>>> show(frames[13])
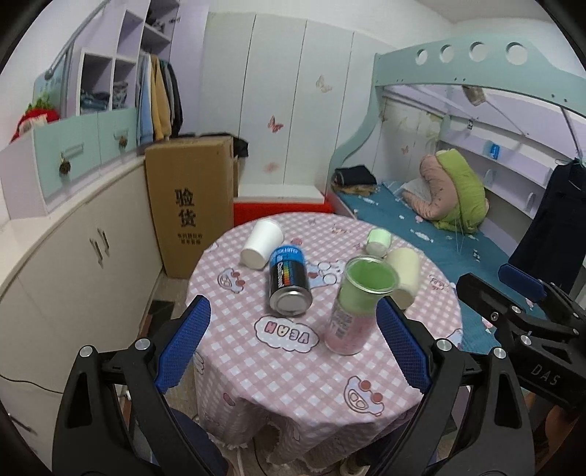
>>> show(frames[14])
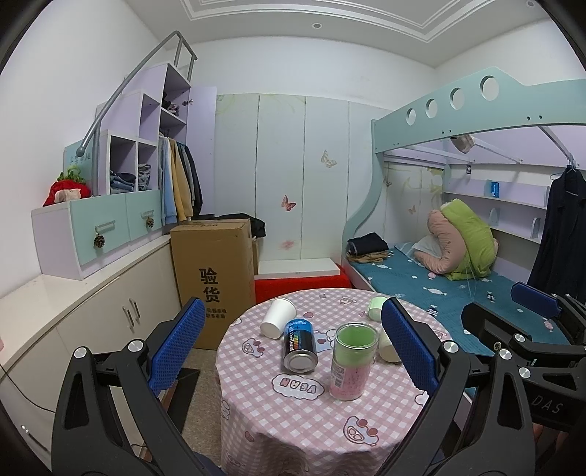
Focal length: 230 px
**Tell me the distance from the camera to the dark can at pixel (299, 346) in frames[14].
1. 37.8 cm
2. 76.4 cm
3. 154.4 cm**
1

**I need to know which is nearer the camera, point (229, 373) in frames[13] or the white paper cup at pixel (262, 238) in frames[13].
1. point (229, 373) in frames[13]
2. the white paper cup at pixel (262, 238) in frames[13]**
1

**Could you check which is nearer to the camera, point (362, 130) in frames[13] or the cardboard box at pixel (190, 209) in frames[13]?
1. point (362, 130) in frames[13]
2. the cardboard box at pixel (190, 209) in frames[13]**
2

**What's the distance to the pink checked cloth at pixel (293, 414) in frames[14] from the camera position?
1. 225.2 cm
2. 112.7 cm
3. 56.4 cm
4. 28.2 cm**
4

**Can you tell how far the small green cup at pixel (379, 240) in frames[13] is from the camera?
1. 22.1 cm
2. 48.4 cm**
2

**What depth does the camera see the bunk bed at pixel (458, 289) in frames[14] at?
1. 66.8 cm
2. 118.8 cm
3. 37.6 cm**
2

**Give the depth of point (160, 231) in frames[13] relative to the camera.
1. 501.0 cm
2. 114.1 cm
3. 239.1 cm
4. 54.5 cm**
2

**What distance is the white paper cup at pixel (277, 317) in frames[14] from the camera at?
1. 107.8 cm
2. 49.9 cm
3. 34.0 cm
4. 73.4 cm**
2

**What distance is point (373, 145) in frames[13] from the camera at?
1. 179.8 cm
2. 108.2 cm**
1

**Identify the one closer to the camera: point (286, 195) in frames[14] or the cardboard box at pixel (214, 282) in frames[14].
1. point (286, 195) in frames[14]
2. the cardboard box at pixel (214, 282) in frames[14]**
2

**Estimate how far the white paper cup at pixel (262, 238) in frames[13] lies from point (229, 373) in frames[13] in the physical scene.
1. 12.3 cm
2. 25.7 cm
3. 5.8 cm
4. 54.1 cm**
2

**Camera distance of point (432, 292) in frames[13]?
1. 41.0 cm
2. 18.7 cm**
1

